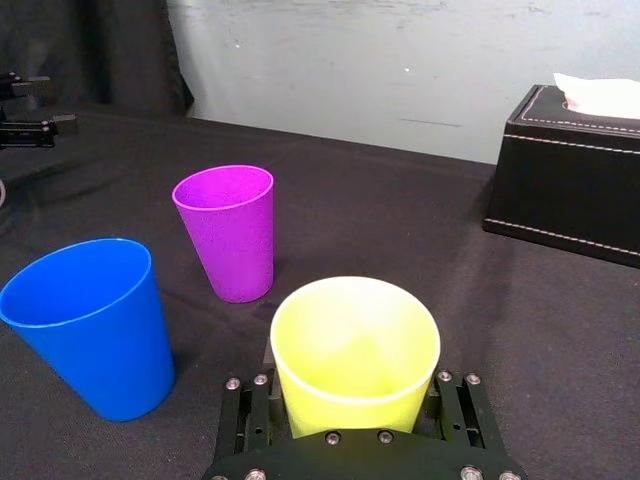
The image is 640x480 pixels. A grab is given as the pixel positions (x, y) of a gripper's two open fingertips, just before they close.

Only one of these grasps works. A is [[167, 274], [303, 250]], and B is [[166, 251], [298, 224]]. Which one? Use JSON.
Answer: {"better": "B", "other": "slips"}

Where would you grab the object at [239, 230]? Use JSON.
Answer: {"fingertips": [[166, 236], [293, 213]]}

